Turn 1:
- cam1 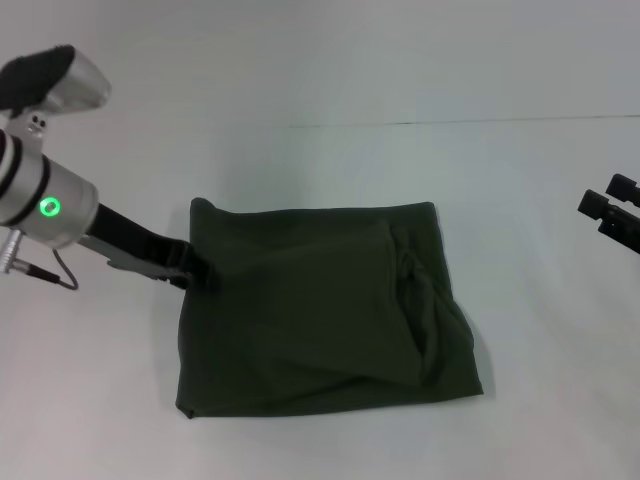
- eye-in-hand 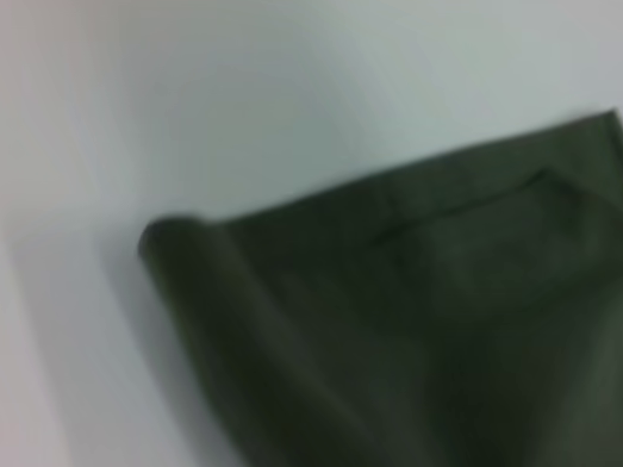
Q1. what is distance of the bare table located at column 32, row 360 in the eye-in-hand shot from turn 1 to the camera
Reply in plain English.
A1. The bare table located at column 32, row 360 in the eye-in-hand shot from turn 1 sits about 21.2 cm away.

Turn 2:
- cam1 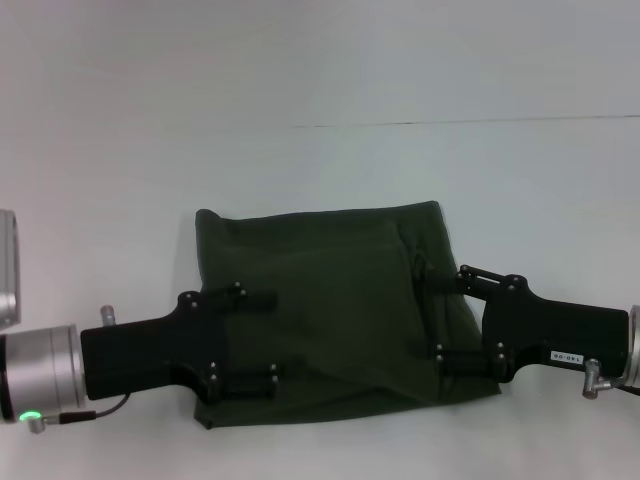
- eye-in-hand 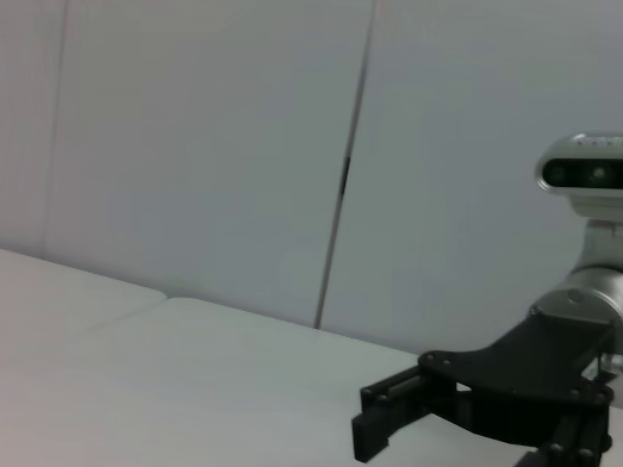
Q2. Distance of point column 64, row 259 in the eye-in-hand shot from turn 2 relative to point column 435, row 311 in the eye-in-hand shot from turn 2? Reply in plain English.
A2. ~46.5 cm

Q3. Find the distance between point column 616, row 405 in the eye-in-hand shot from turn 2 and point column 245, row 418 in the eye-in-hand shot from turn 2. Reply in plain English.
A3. Straight line: 40.8 cm.

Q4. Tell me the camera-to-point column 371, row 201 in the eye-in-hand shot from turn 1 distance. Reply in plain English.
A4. Around 29.1 cm.

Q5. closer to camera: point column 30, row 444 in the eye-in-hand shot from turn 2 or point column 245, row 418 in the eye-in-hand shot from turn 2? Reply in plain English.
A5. Point column 30, row 444 in the eye-in-hand shot from turn 2 is nearer the lens.

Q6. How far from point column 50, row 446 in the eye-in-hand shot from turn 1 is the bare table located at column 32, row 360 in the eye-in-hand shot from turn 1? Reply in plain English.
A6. Around 2.6 cm, point to point.

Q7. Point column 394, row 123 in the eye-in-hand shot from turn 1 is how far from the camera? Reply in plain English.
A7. Around 31.6 cm.

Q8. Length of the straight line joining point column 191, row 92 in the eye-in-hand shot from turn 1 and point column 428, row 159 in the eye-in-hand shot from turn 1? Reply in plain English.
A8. Looks like 10.6 cm.

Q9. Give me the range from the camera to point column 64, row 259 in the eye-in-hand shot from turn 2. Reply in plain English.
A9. 91.0 cm from the camera.

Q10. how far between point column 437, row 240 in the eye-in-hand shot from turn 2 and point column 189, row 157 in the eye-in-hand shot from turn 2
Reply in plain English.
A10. Estimated: 30.0 cm.

